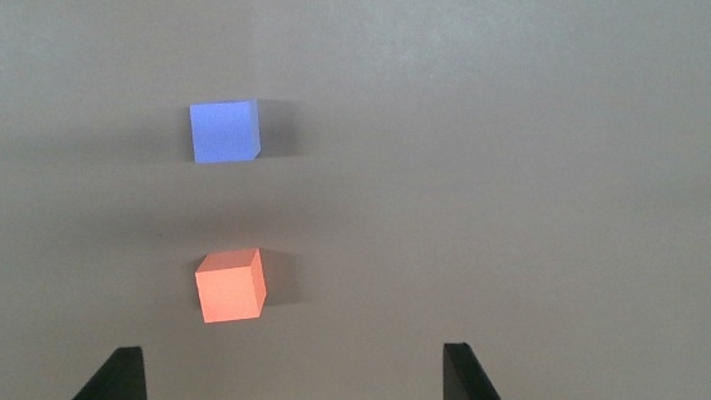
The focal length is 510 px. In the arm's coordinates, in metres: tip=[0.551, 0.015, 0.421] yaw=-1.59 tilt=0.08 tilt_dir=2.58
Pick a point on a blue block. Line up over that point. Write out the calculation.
Blue block: pixel (224, 127)
Spot straight below the gripper: (329, 152)
Error right in the image ≈ -0.104 m
Error up in the image ≈ 0.037 m
Image right, in the arm's axes = (cos(yaw), sin(yaw)) = (cos(-1.59), sin(-1.59)) = (-0.019, -1.000)
Image up, in the arm's axes = (-sin(yaw), cos(yaw)) = (1.000, -0.019)
Move = error right × image right + error up × image up = -0.104 × (-0.019, -1.000) + 0.037 × (1.000, -0.019) = (0.039, 0.103) m
Target = tip + move = (0.551, 0.015) + (0.039, 0.103) = (0.590, 0.118) m
Length of the move = √(0.039² + 0.103²) = 0.110 m
Lined up to begin with (within 0.02 m)? 0.110 ≥ 0.02, so no
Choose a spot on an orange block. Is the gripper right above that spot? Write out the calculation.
Orange block: pixel (229, 277)
Spot straight below the gripper: (329, 152)
Error right in the image ≈ -0.109 m
Error up in the image ≈ -0.126 m
Image right, in the arm's axes = (cos(yaw), sin(yaw)) = (cos(-1.59), sin(-1.59)) = (-0.019, -1.000)
Image up, in the arm's axes = (-sin(yaw), cos(yaw)) = (1.000, -0.019)
Move = error right × image right + error up × image up = -0.109 × (-0.019, -1.000) + (-0.126) × (1.000, -0.019) = (-0.124, 0.111) m
Target = tip + move = (0.551, 0.015) + (-0.124, 0.111) = (0.427, 0.126) m
Length of the move = √((-0.124)² + 0.111²) = 0.166 m
Lined up (within 0.02 m)? 0.166 ≥ 0.02, so no
